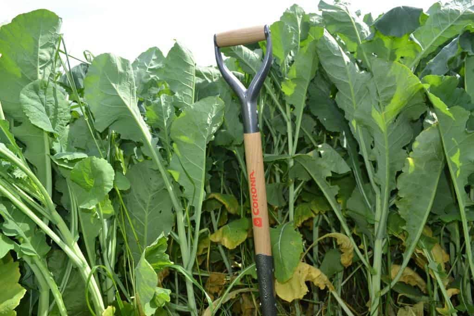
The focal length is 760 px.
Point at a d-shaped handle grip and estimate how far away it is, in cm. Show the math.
Position in the image: (253, 85)
Edges: (244, 28), (249, 132)
Size in pixels = √((249 − 244)² + (132 − 28)²) = 104 px
Physical size ≈ 24.5 cm
Depth = focal length × physical size / size in pixels = 760 × 24.5 / 104 = 179.0 cm
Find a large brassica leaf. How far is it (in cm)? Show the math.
Position in the image: (194, 145)
Edges: (186, 197), (204, 98)
Size in pixels = √((204 − 186)² + (197 − 98)²) = 101 px
Physical size ≈ 23.5 cm
Depth = focal length × physical size / size in pixels = 760 × 23.5 / 101 = 176.8 cm
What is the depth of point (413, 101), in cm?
173.9
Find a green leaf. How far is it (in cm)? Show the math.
Position in the image: (375, 109)
Edges: (329, 35), (383, 232)
Size in pixels = √((383 − 329)² + (232 − 35)²) = 204 px
Physical size ≈ 47.7 cm
Depth = focal length × physical size / size in pixels = 760 × 47.7 / 204 = 177.7 cm
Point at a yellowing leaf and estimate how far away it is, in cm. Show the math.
Position in the image: (299, 282)
Edges: (276, 292), (324, 274)
Size in pixels = √((324 − 276)² + (292 − 274)²) = 51 px
Physical size ≈ 12.4 cm
Depth = focal length × physical size / size in pixels = 760 × 12.4 / 51 = 184.8 cm
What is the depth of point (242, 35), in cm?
177.9
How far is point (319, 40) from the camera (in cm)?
177.8
